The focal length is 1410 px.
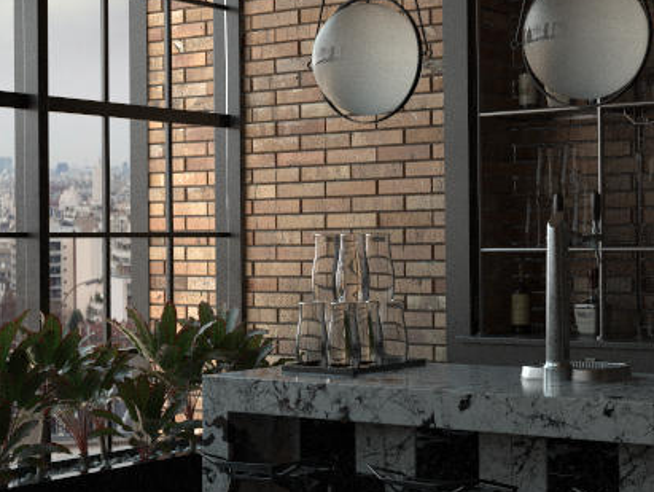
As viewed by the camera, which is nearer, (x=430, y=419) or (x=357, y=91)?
(x=430, y=419)

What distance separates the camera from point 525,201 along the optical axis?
5.93m

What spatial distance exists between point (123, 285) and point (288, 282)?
0.79 m

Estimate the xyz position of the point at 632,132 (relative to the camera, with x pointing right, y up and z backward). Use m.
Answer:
(1.28, 0.47, -5.85)

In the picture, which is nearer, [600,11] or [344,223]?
[600,11]

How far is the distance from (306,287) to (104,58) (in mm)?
1367

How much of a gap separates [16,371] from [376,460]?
1603 mm

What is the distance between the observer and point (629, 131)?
5827 millimetres

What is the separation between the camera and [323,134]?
6.39m

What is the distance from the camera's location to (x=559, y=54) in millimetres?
3711

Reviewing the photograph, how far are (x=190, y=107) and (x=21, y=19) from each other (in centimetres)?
103

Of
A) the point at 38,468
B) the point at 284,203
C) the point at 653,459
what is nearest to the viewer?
the point at 653,459

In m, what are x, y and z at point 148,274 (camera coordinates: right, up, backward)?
(-0.79, -0.13, -6.27)

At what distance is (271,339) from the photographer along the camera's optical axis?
6.33 metres

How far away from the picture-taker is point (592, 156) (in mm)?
6014

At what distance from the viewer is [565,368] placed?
3879mm

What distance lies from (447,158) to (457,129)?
0.13 m

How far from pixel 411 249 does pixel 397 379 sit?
2.12 m

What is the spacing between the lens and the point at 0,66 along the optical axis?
5623mm

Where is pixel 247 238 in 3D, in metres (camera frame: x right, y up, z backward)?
(-0.37, 0.04, -6.66)

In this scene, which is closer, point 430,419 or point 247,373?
point 430,419

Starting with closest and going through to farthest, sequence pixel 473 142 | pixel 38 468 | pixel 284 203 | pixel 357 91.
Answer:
pixel 357 91 < pixel 38 468 < pixel 473 142 < pixel 284 203

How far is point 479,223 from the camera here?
5929mm
